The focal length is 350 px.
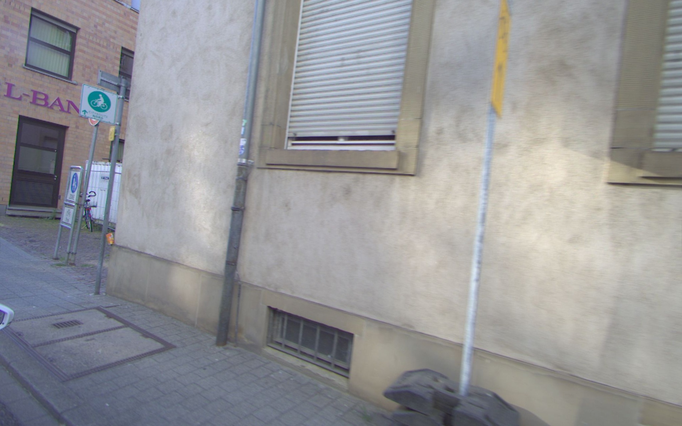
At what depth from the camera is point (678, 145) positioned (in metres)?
2.07

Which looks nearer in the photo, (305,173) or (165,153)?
(305,173)

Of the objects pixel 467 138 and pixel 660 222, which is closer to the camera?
pixel 660 222

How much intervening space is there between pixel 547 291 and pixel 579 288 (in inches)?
6.9

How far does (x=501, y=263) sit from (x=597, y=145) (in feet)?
2.95

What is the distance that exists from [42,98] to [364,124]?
15393 millimetres

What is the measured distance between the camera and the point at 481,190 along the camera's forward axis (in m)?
2.48

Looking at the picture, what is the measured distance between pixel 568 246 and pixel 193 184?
12.3 ft

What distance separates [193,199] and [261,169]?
1.13 meters

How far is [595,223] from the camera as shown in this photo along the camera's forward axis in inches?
83.9

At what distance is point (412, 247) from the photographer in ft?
8.84

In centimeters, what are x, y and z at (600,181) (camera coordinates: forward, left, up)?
(212, -156, 24)

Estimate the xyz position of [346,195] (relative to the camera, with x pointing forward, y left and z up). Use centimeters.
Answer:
(302, -3, 23)

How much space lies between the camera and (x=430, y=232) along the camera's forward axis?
265 centimetres

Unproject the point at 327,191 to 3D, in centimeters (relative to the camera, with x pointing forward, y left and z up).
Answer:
(314, 13, 27)

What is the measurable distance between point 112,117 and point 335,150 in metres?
3.56

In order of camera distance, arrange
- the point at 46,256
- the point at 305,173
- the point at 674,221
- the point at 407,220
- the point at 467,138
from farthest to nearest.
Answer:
the point at 46,256, the point at 305,173, the point at 407,220, the point at 467,138, the point at 674,221

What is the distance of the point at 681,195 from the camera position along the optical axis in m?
1.94

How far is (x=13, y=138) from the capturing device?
40.8ft

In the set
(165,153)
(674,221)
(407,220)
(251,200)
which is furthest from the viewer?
(165,153)

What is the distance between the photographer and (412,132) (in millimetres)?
2704

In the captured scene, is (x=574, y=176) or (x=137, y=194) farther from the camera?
(x=137, y=194)

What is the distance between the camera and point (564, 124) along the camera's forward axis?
223cm
